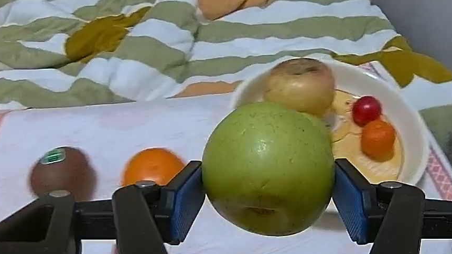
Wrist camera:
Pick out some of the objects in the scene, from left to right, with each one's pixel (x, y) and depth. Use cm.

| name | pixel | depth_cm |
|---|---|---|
| yellow red apple | [303, 85] | 36.8 |
| red cherry tomato | [366, 109] | 40.4 |
| white plate | [408, 124] | 39.8 |

